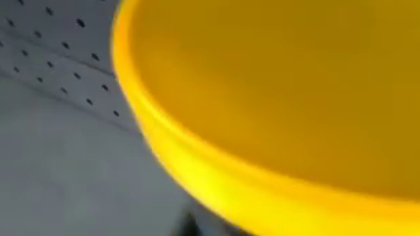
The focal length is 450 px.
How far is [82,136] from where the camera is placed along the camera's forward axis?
349 millimetres

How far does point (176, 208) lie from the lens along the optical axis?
0.295 meters

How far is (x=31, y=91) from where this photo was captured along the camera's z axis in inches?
15.31

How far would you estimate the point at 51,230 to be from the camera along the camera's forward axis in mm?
291

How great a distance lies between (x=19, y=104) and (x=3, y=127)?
0.026 m

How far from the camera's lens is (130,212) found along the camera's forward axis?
0.296 metres

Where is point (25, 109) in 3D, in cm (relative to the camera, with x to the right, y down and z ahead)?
(-13.8, -0.4, 37.3)

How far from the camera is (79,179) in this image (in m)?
0.320

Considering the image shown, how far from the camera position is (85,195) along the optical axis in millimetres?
309

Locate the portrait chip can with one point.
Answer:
(379, 97)

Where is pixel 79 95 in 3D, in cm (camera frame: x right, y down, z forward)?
(-9.5, -1.6, 36.2)

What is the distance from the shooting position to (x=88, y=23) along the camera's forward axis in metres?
0.316
